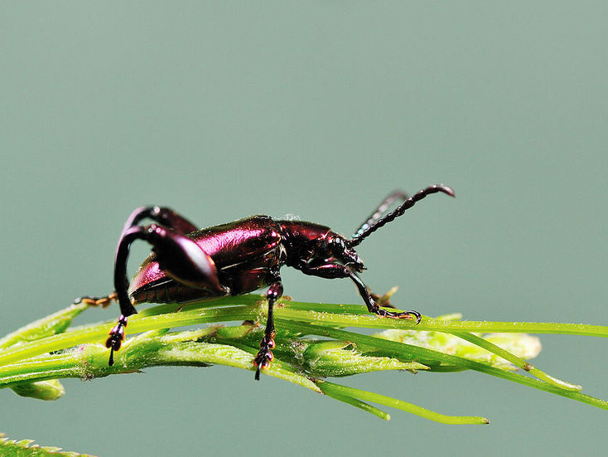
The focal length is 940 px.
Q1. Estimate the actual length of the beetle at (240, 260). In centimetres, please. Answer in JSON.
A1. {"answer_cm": 2.7}

